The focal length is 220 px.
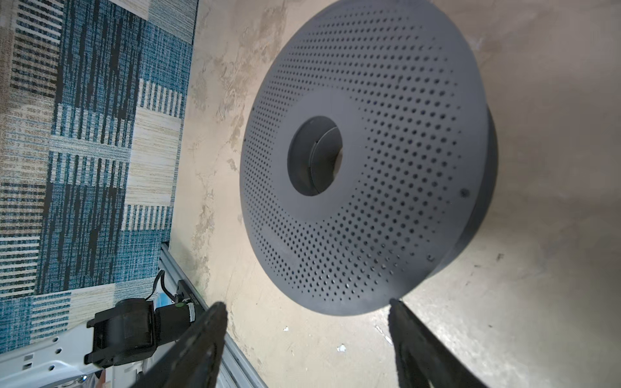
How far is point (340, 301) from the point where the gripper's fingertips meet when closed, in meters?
0.043

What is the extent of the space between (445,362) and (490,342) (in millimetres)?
108

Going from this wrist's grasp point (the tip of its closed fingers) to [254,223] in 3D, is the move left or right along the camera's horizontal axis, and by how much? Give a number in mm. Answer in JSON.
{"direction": "left", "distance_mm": 48}

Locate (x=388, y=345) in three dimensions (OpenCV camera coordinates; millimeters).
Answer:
(65, 116, 175)

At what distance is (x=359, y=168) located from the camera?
12.8cm

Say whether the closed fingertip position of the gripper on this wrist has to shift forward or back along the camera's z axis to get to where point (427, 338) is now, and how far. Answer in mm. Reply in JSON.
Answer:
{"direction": "back", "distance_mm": 24}

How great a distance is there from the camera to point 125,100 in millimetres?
573

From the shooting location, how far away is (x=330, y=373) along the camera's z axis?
0.212 metres

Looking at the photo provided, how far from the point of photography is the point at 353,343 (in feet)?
0.644

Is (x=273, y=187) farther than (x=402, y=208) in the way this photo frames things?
Yes

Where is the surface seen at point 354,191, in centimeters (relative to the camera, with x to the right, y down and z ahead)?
(2.8, 0.0, 13.0)

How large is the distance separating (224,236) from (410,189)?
35.3 centimetres

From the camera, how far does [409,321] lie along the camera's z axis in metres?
0.079

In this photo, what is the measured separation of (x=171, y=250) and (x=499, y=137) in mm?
706

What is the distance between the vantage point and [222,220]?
399mm

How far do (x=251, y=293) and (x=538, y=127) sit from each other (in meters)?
0.333

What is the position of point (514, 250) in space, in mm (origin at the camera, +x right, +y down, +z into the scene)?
(121, 32, 128)

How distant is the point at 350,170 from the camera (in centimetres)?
13.3

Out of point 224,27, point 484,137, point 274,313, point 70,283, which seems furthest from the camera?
point 70,283

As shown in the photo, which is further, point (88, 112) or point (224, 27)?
point (88, 112)

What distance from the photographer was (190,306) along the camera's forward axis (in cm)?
42.8

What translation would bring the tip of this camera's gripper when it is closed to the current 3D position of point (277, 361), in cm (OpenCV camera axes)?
(-3.6, 14.4, 17.2)

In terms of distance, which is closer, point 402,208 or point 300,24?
point 402,208

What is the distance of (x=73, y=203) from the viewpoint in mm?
536

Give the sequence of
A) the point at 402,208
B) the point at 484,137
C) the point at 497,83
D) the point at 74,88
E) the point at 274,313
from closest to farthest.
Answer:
the point at 484,137 → the point at 402,208 → the point at 497,83 → the point at 274,313 → the point at 74,88

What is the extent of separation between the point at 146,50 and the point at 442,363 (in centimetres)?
81.1

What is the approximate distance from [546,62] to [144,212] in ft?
2.657
